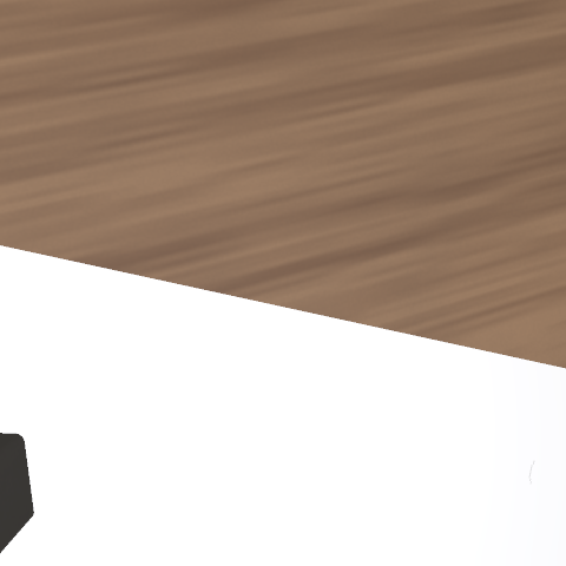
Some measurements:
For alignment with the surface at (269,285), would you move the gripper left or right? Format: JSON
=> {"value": "left"}
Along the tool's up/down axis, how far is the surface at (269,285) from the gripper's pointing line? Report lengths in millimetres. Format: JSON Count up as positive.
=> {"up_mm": 24}
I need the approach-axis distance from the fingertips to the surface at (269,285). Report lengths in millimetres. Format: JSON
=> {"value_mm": 43}
